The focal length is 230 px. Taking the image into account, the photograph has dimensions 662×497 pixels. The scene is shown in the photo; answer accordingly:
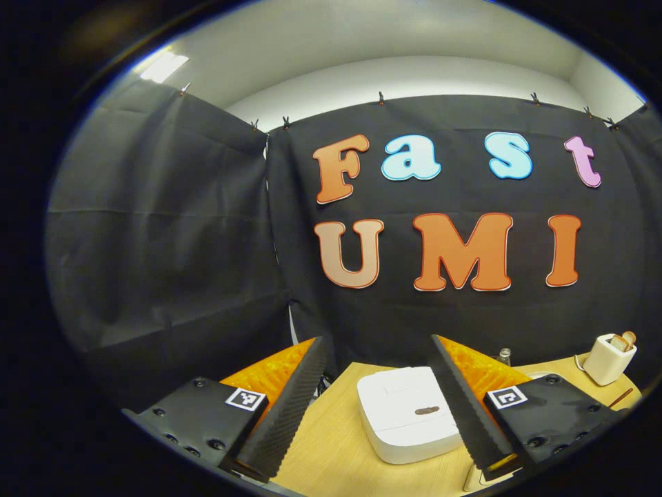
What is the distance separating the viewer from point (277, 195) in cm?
110.2

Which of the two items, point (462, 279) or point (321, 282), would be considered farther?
point (321, 282)

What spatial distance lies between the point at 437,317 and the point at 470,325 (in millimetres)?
134

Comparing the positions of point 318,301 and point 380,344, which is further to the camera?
point 318,301

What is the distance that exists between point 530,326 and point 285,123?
1635mm

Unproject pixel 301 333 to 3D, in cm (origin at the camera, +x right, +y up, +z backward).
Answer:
(-17.7, -51.4, -110.2)

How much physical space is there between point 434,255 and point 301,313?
0.75 m

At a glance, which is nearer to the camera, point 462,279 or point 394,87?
point 462,279

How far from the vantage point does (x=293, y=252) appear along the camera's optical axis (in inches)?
42.63

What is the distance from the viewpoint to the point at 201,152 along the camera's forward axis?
2.412ft

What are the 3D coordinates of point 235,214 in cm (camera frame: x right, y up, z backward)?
(-42.9, 16.9, -90.6)

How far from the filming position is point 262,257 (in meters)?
1.01

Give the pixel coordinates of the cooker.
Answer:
(409, 413)

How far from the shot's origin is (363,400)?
41.7cm

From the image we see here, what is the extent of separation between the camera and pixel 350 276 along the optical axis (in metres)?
0.92

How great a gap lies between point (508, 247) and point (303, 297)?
0.95 meters

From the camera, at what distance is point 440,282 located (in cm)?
70.2

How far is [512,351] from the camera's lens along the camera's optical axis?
0.54 meters
